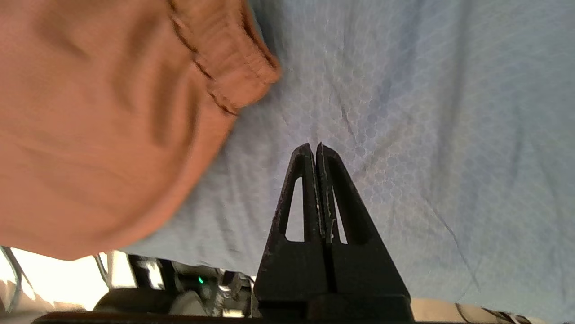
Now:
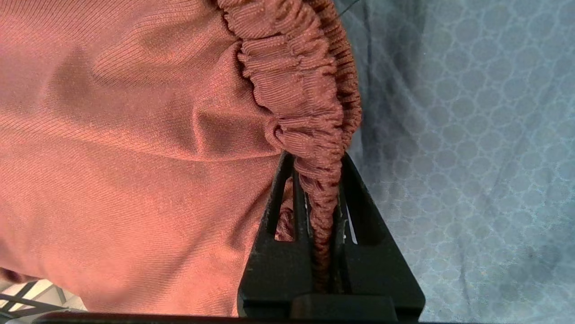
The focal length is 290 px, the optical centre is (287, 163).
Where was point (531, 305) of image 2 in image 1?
[386, 125]
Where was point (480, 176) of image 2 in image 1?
[334, 40]
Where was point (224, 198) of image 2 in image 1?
[181, 97]
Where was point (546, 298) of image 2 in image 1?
[392, 116]
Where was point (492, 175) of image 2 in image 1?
[340, 38]
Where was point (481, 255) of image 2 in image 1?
[351, 97]
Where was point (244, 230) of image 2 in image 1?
[199, 120]
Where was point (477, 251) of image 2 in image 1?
[348, 95]
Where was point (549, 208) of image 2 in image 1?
[376, 54]
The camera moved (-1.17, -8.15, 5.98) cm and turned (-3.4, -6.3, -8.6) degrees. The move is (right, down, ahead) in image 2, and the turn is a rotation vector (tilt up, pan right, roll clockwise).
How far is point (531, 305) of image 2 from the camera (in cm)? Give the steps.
Same point in image 1: (386, 125)
Lens distortion: small
With the camera's turn undone = (386, 125) rotated by (3.4, 6.3, 8.6) degrees = (430, 124)
Disparity in y = 124 - 305 = -181 px
Pixels from centre = 124 - 163 = -39 px
Depth = (focal length * move down - pixels from centre * move ahead) / disparity = (290 * (-8.15) - (-39) * 5.98) / (-181) = (-2363.5 - (-233.22)) / (-181) = -2130.28 / (-181) = 11.8 cm
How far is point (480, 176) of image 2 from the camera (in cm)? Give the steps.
Same point in image 1: (334, 40)
Lens distortion: small
With the camera's turn undone = (334, 40) rotated by (3.4, 6.3, 8.6) degrees = (390, 27)
Disparity in y = 27 - 176 = -149 px
Pixels from centre = 27 - 163 = -136 px
Depth = (focal length * move down - pixels from centre * move ahead) / disparity = (290 * (-8.15) - (-136) * 5.98) / (-149) = (-2363.5 - (-813.28)) / (-149) = -1550.22 / (-149) = 10.4 cm
